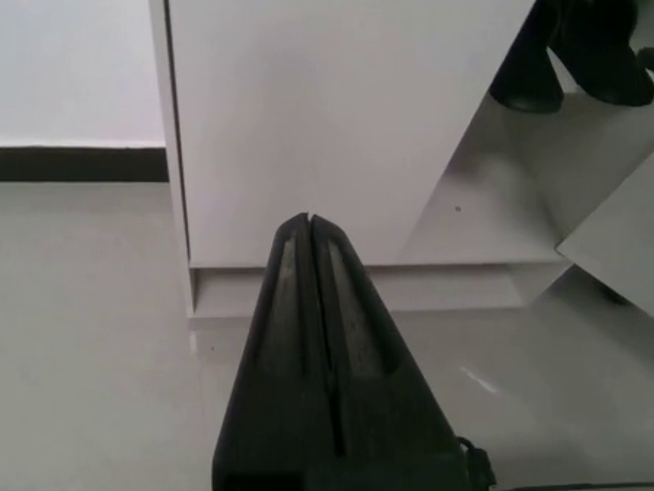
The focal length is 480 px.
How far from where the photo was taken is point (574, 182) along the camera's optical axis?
56.9cm

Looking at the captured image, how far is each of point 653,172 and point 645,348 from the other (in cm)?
33.1

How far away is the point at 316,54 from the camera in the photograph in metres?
0.313

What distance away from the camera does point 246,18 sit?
28.5 centimetres

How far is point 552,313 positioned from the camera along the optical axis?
2.286ft

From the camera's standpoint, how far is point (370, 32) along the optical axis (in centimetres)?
30.7

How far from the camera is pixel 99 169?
63.5 cm

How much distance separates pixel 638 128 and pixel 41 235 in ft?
2.242

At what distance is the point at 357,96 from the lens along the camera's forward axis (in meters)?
0.346

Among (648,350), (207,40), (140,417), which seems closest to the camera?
(207,40)

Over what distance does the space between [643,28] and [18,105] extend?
68.2 centimetres

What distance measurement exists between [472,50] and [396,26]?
0.059 m

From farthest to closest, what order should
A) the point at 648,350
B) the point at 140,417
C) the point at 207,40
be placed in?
the point at 648,350 > the point at 140,417 > the point at 207,40

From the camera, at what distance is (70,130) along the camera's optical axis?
590mm

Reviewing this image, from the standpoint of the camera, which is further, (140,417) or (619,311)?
(619,311)

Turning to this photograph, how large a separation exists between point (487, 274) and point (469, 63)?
1.347ft

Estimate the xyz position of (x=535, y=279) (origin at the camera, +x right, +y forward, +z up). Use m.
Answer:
(0.268, 0.652, -0.044)

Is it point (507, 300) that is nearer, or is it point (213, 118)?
point (213, 118)

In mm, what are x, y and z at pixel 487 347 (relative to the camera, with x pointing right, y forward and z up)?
(205, 642, -133)

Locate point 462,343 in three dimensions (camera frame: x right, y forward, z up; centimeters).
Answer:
(17.3, 63.8, -12.7)

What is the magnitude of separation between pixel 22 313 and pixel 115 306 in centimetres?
10.9

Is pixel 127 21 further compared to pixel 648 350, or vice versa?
pixel 648 350

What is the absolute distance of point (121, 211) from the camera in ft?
2.076
